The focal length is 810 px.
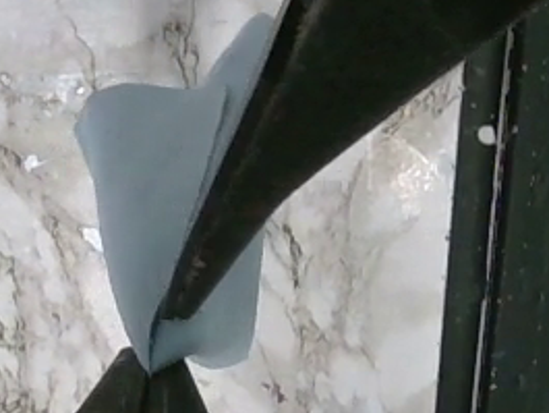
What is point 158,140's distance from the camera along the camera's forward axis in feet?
0.602

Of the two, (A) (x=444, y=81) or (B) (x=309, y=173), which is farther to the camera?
(A) (x=444, y=81)

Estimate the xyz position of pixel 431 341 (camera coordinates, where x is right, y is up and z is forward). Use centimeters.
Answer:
(7.1, -6.2, 37.8)

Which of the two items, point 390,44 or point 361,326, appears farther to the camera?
point 361,326

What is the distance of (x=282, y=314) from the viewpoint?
367mm

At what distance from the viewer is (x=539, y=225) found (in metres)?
0.364

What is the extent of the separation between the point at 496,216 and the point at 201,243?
273 mm

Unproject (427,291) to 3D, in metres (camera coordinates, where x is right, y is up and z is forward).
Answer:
(0.068, -0.038, 0.369)

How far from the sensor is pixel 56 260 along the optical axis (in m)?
0.347

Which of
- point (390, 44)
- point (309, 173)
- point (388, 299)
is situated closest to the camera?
point (390, 44)

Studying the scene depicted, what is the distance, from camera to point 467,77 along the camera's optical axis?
34.1cm

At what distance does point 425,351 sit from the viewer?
380 mm

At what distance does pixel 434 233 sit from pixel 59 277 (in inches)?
6.46

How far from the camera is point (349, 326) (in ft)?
1.220

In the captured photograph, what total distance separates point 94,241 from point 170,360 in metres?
0.222

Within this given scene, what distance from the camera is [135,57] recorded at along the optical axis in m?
0.321

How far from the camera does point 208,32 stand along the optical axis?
321 mm

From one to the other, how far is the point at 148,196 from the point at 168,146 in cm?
1.9

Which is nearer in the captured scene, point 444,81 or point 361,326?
point 444,81

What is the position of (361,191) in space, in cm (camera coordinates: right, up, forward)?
(3.6, 0.6, 35.0)

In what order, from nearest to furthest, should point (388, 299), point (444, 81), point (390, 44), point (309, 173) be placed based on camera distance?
point (390, 44), point (309, 173), point (444, 81), point (388, 299)

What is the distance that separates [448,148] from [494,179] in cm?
2.8

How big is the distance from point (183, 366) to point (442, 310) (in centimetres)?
25.8
